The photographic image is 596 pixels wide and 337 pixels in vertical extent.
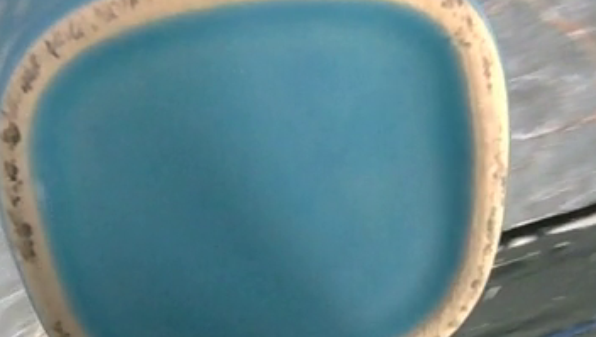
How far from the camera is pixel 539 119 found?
287mm

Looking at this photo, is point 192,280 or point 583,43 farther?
point 583,43

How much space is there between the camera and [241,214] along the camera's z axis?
0.258 feet

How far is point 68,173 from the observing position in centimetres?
7.4

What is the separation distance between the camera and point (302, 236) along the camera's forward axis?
81 millimetres

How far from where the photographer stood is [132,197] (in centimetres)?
7.6

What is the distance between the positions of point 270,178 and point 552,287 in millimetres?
282

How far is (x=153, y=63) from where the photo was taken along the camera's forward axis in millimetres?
72

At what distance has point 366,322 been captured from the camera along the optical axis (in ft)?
0.286

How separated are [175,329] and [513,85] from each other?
0.219m

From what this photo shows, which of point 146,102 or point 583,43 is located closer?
point 146,102

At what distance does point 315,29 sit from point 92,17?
22 mm

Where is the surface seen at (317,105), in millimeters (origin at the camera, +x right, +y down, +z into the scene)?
(2, -6, 77)

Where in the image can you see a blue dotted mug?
[239, 131]

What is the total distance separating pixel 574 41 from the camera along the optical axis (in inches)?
11.07

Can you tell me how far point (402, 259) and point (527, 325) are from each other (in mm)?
267

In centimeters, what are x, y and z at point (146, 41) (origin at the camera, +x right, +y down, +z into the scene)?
(-1.5, -1.2, 7.2)
